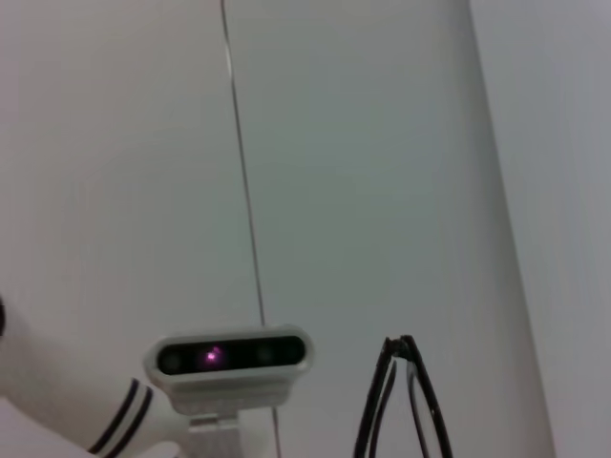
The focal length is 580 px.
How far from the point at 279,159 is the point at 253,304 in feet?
0.651

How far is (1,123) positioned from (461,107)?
61.2cm

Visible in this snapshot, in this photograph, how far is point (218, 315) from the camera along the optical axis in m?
0.758

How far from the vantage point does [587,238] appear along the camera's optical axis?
2.298 feet

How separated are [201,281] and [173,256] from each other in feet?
0.163

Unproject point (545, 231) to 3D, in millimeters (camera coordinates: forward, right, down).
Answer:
(785, 315, 1)

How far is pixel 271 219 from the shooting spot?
0.780 meters

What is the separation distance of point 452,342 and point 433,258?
123 millimetres

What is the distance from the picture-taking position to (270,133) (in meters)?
0.782

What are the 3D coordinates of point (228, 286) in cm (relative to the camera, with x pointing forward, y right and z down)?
(76.3, -11.0, 7.4)

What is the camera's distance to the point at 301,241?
78.8 centimetres

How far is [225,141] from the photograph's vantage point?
0.770 m

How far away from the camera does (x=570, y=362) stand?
0.772 m

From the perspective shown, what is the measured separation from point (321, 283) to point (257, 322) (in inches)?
3.99

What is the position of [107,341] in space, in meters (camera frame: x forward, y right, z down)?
(0.726, -0.255, 0.138)

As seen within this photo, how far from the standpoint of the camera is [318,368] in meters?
0.778

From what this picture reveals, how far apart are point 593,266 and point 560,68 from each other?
246mm

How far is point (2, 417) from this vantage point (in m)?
0.694
